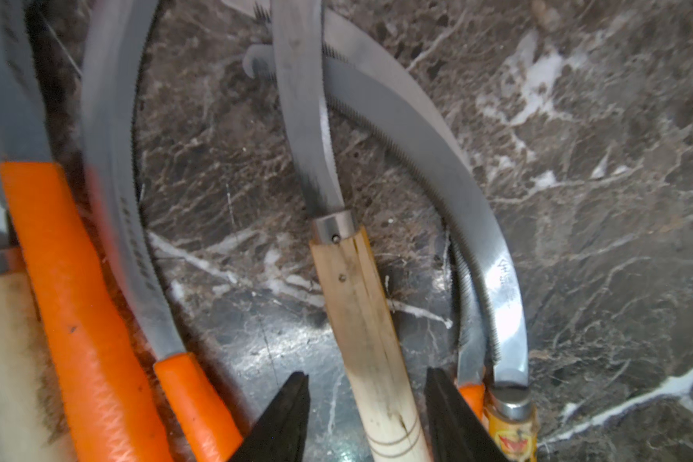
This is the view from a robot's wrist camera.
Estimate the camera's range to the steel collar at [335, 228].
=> 8.8 cm.
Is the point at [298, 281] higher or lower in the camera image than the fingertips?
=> Higher.
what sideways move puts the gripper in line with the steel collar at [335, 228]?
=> Left by 1.2 cm.
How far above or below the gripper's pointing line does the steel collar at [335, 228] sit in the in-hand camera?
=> Up by 5.0 cm.
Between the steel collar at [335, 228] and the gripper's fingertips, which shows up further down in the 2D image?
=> The gripper's fingertips.
